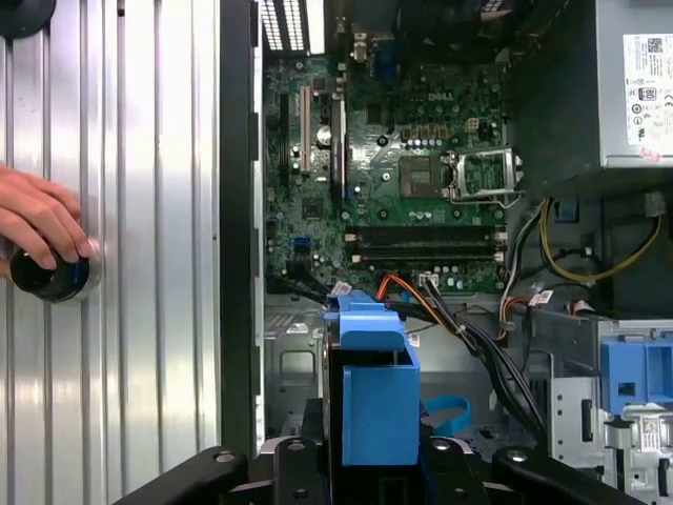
Q: I'd like to know the distance between the round black knob at pixel (x=47, y=280) and pixel (x=168, y=108). Use inches.
A: 8.3in.
Q: Compute the depth of the round black knob at pixel (x=47, y=280) in camera coordinates. Use inches.
A: 15.3in.
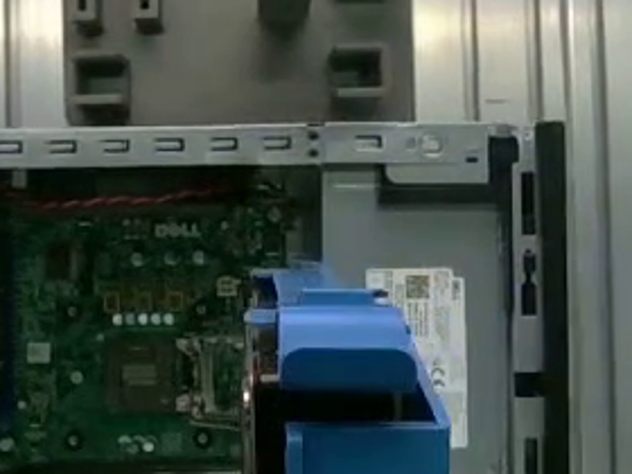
Q: I'd like to know the distance between pixel (x=91, y=59) and the green circuit board at pixel (x=116, y=341). Use inches.
A: 6.4in.
Q: Compute the depth of pixel (x=344, y=378) in camera coordinates. Use inches.
A: 4.7in.
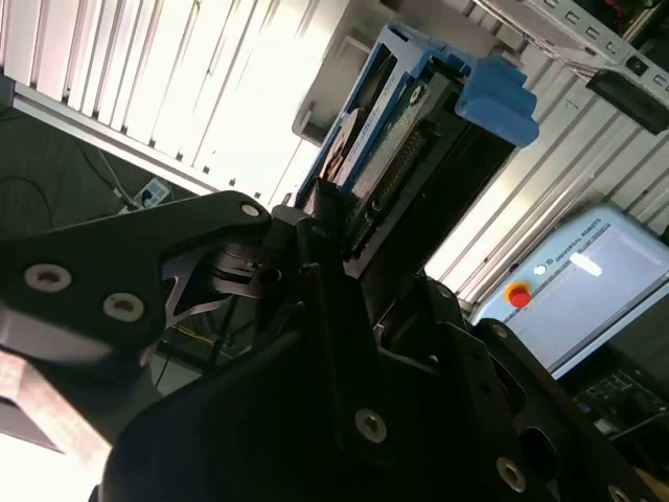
Q: I'd like to know the distance between pixel (x=96, y=324) and the disk at pixel (x=382, y=141). Use inches.
A: 3.9in.
Q: Compute the depth of the disk at pixel (x=382, y=141) in camera coordinates. Use inches.
A: 5.3in.
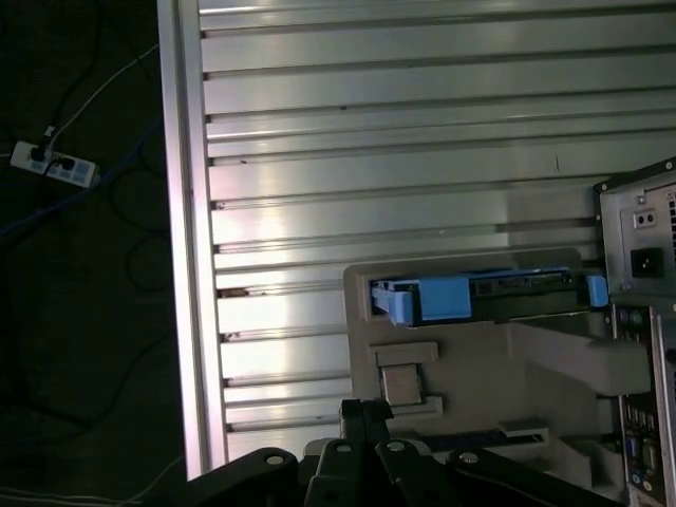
Q: I'd like to know the distance between pixel (x=285, y=199) and the disk at pixel (x=475, y=297). Use inches.
A: 8.4in.
Q: Compute the depth of the disk at pixel (x=475, y=297) in camera coordinates. Use inches.
A: 8.8in.
